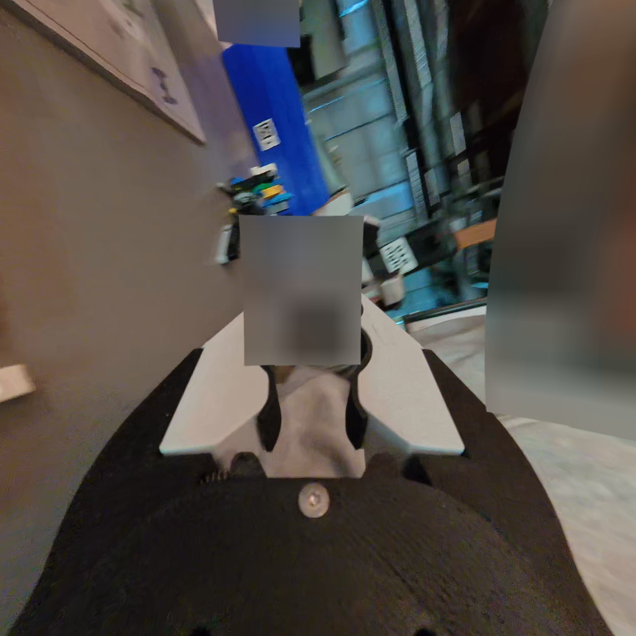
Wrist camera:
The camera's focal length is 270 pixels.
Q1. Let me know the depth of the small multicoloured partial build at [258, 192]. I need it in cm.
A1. That's 27.1 cm.

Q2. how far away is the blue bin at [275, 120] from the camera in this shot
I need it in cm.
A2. Its depth is about 46.0 cm.

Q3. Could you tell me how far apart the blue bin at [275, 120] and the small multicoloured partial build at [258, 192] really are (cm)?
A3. It's about 28.5 cm.

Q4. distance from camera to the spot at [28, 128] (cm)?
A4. Around 10.2 cm.

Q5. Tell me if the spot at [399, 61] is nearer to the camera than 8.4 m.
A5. yes

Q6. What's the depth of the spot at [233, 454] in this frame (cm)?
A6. 6.4 cm from the camera.

